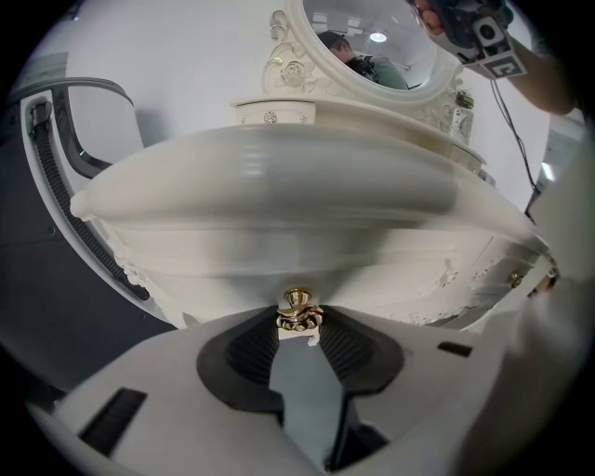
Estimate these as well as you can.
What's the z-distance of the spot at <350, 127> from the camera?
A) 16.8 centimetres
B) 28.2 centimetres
B) 28.2 centimetres

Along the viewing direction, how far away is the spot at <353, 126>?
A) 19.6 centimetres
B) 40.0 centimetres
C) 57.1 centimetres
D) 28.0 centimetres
D) 28.0 centimetres

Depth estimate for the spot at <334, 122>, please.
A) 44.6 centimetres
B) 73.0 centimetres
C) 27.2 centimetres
C) 27.2 centimetres

